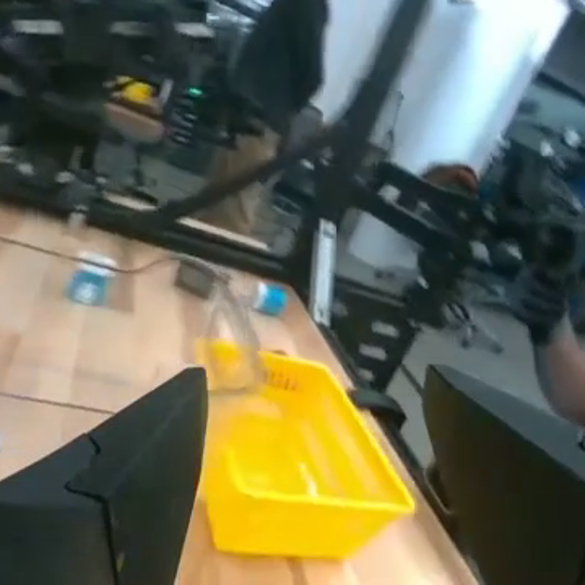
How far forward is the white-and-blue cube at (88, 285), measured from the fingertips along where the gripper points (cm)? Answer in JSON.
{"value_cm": 37.1}
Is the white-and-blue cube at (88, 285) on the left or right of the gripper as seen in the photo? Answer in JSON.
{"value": "left"}
